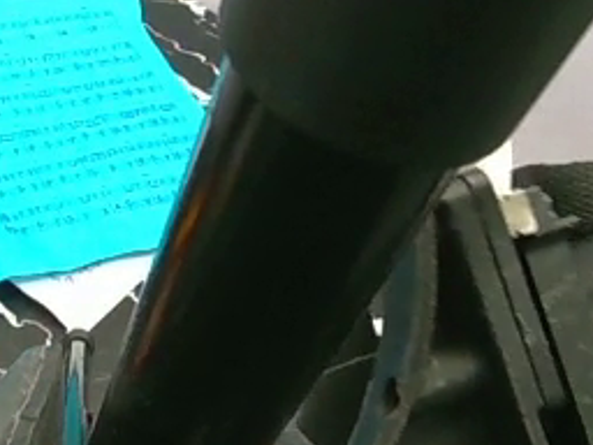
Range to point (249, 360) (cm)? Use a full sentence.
In camera coordinates, point (249, 360) has a depth of 8.9 cm.

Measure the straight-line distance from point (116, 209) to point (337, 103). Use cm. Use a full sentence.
The 3D distance between point (116, 209) and point (337, 103) comes to 52.1 cm.

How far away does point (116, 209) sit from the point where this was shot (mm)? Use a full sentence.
Point (116, 209) is at a depth of 575 mm.

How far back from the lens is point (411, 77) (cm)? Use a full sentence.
From where the picture was taken, point (411, 77) is about 6.5 cm away.

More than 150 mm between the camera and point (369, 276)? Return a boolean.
false

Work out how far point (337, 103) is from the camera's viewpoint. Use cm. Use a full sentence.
Relative to the camera, point (337, 103) sits at a depth of 6.8 cm.

